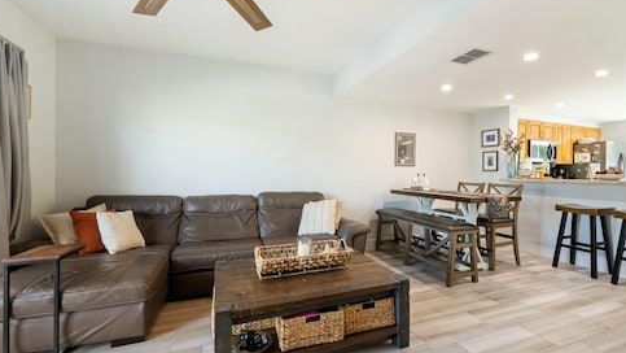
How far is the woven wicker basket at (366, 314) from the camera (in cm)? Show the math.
Edge pixels: (344, 320), (395, 311)
Physical size ≈ 33.5 cm
Apparent size = sqrt((395 - 344)^2 + (320 - 311)^2) = 52 px
Focal length ≈ 290 px
Distance from the camera = focal length * physical size / apparent size = 290 * 33.5 / 52 = 186.8 cm
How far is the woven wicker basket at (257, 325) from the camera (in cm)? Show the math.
Edge pixels: (232, 330), (276, 322)
Physical size ≈ 27.4 cm
Apparent size = sqrt((276 - 232)^2 + (330 - 322)^2) = 45 px
Distance from the camera = focal length * physical size / apparent size = 290 * 27.4 / 45 = 176.6 cm
